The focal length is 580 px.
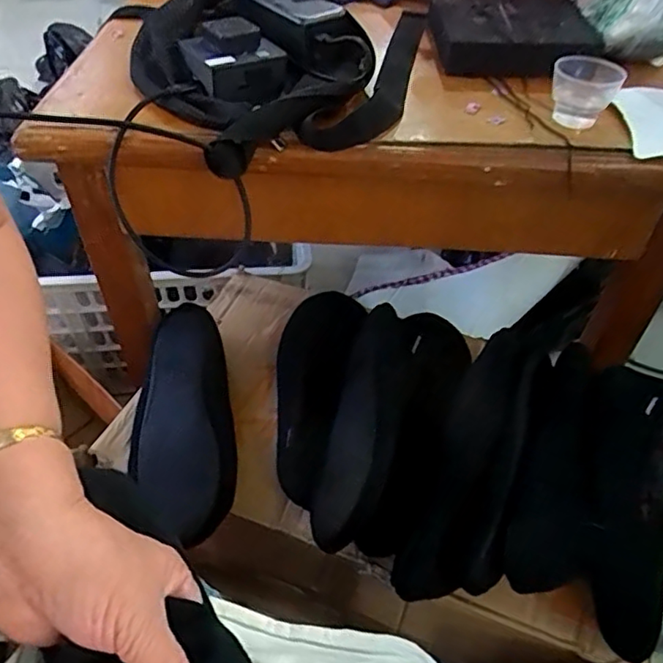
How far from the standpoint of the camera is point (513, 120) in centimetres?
51.3

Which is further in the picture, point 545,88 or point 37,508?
point 545,88

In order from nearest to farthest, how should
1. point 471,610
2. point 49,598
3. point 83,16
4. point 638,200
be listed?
point 49,598, point 638,200, point 471,610, point 83,16

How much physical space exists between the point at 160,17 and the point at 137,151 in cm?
23.6

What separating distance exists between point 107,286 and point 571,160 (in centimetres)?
47.2

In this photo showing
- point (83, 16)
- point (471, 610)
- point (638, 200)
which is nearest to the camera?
point (638, 200)

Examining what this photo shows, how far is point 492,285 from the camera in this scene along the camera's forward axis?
3.324 ft

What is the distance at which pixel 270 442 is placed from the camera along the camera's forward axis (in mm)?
616

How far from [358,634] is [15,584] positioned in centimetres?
21.8

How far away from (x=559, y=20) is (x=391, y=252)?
2.127 ft

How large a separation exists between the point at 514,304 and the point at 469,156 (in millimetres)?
558

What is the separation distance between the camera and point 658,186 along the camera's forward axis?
50.3cm

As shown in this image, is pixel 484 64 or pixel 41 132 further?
pixel 484 64

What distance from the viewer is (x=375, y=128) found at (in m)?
0.50

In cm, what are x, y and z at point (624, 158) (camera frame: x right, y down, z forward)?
(24.5, -14.5, 48.9)

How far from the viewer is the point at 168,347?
649mm

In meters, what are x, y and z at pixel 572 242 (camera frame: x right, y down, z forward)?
(0.223, -0.082, 0.541)

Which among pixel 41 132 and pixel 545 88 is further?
pixel 545 88

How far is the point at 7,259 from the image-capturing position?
34.1 cm

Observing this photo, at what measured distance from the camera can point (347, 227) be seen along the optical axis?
0.55m

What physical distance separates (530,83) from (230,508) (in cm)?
50.2

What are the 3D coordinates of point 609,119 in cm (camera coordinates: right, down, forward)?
(24.8, -18.9, 52.2)

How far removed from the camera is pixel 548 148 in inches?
19.04
